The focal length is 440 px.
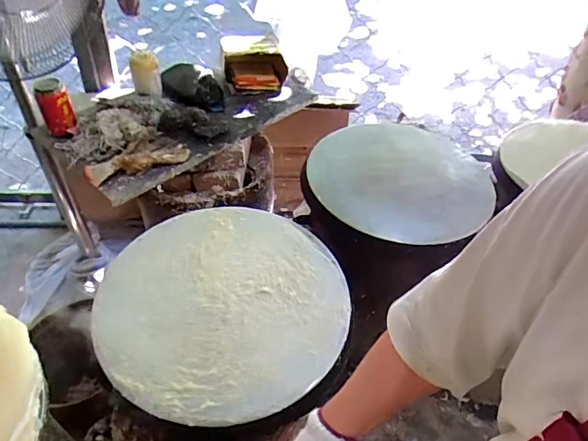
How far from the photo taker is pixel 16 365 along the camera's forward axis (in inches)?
22.14

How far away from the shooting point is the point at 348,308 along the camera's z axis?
2.282 ft

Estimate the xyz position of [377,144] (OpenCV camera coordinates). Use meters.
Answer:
(0.205, -0.186, 1.088)

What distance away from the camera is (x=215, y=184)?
104.1 centimetres

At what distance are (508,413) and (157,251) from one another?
58.1 centimetres

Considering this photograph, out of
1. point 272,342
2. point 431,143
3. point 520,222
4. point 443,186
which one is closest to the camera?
point 520,222

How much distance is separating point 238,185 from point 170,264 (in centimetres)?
36.9

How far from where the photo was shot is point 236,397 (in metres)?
0.589

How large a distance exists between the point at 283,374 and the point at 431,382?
22.9cm

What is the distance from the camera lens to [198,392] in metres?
0.590

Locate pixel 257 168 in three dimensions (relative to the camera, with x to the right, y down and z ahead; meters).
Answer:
(-0.094, -0.136, 1.152)

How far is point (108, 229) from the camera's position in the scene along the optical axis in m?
1.987

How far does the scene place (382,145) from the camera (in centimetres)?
108.4

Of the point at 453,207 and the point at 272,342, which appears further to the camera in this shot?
the point at 453,207

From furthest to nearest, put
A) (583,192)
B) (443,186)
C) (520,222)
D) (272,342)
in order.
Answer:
(443,186) → (272,342) → (520,222) → (583,192)

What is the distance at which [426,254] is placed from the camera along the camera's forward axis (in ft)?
2.851

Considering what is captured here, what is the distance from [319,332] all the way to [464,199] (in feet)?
1.610

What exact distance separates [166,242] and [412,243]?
456 mm

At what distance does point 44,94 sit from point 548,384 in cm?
100.5

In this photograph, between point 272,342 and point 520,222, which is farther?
point 272,342

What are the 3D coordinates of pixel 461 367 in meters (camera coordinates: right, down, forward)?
(0.158, 0.139, 0.418)

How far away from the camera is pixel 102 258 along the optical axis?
5.552 ft

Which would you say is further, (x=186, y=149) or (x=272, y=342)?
(x=186, y=149)
